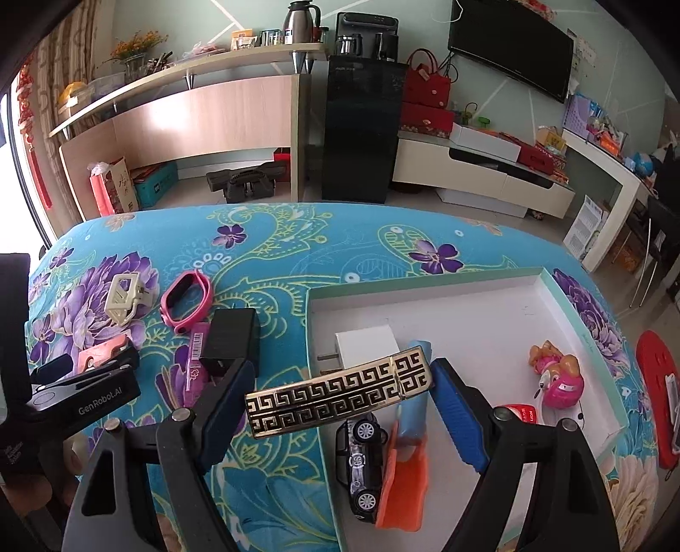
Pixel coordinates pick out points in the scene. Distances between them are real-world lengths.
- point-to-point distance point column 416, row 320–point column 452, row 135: 1336 mm
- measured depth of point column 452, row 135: 1106 mm
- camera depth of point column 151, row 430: 60 mm
